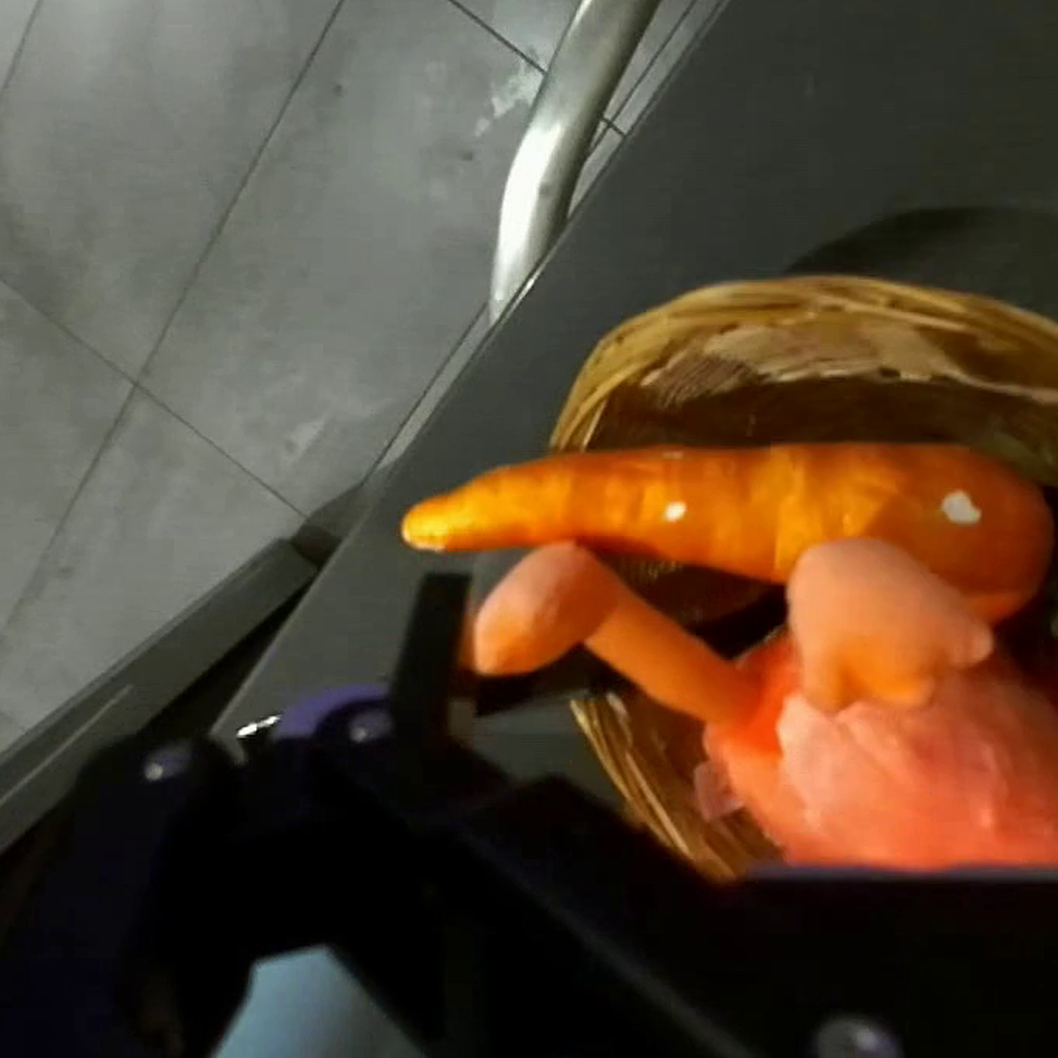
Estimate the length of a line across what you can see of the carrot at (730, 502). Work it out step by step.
Real size ~ 12.4 cm
Edge pixels: (489, 472), (1052, 543)
Apparent size = sqrt((1052 - 489)**2 + (543 - 472)**2) = 567 px
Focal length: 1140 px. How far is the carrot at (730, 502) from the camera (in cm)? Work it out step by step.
Distance from the camera = focal length * real size / apparent size = 1140 * 12.4 / 567 = 24.9 cm
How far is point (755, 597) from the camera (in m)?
0.280
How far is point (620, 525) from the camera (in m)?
0.247
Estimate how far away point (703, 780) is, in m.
0.308
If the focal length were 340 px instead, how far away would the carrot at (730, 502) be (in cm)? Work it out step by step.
Distance from the camera = focal length * real size / apparent size = 340 * 12.4 / 567 = 7.4 cm
